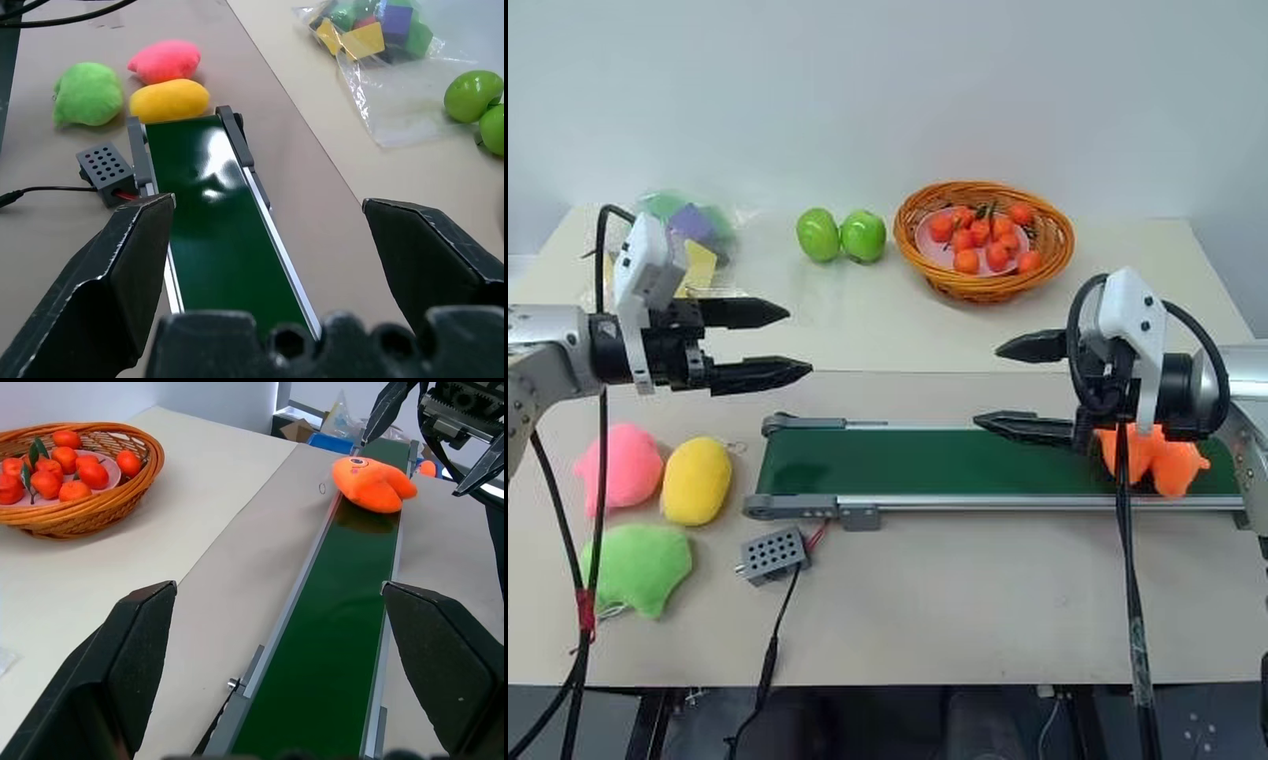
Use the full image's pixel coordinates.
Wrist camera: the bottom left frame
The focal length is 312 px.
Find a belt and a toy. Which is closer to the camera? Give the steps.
Belt: pixel (337, 618), depth ≈ 25.6 cm
Toy: pixel (371, 483), depth ≈ 36.0 cm
Comparison: 25.6 < 36.0
Answer: belt
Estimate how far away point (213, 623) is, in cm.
32.5
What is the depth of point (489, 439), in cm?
21.0
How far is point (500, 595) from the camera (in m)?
0.378
